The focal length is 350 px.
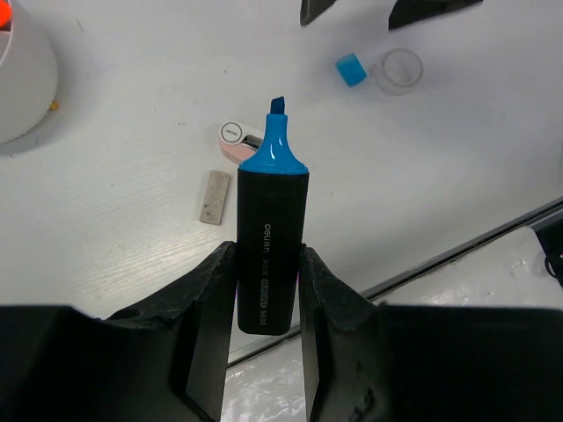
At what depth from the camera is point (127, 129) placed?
0.36m

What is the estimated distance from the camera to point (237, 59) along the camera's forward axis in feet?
1.26

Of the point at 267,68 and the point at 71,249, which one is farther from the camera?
the point at 267,68

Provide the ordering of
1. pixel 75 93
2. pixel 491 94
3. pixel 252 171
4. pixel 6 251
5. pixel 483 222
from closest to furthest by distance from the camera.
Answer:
1. pixel 252 171
2. pixel 6 251
3. pixel 75 93
4. pixel 483 222
5. pixel 491 94

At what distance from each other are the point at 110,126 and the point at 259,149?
28.8 cm

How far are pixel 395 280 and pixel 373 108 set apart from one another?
0.644 feet

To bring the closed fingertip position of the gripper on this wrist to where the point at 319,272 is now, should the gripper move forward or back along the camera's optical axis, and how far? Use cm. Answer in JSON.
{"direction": "back", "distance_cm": 3.6}

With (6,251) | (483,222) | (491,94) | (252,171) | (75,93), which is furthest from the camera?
(491,94)

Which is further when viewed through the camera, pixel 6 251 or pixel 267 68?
pixel 267 68

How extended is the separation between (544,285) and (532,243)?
0.05 metres

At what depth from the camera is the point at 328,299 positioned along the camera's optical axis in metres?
0.09

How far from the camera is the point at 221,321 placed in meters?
0.07

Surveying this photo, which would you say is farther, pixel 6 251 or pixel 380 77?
pixel 380 77

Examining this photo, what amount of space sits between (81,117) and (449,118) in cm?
41.2

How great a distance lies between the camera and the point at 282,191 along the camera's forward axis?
13.1 centimetres

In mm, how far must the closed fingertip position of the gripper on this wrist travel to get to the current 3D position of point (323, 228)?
227

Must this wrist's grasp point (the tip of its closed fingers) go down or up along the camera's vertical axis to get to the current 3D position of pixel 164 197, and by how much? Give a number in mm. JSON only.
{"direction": "up", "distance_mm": 34}

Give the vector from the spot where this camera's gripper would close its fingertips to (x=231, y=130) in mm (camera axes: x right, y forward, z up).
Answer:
(-44, 196, 100)

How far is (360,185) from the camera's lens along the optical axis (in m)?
0.38

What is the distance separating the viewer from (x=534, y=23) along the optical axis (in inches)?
17.66

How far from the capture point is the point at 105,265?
33.6cm

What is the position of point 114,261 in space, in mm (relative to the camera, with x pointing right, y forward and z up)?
(-164, 338, -47)

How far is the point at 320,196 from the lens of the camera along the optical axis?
37.6cm

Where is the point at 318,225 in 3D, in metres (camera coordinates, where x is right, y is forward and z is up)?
(0.039, 0.371, -0.012)

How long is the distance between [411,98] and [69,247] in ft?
1.33

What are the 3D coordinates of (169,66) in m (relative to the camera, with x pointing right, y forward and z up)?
(-0.122, 0.374, 0.161)

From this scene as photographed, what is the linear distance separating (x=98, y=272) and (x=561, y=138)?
559mm
